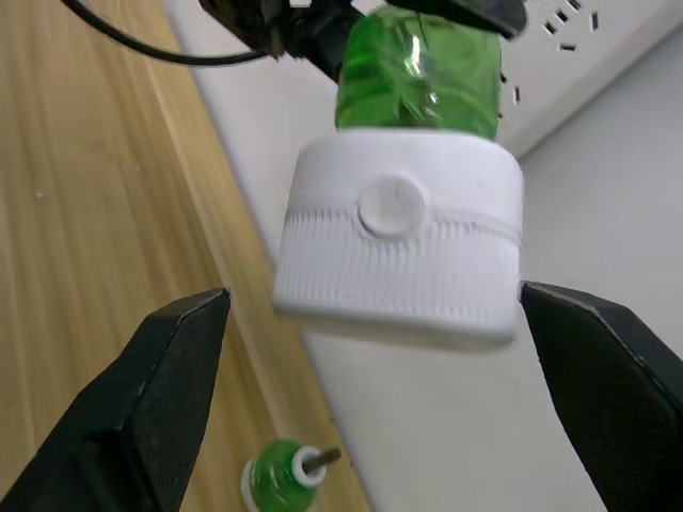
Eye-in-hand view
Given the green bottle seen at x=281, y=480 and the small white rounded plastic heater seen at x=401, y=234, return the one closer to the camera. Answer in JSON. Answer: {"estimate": "small white rounded plastic heater"}
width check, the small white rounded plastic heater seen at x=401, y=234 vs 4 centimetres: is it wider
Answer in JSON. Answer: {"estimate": true}
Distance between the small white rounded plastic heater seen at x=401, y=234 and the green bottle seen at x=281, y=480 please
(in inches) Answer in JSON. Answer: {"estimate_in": 8}
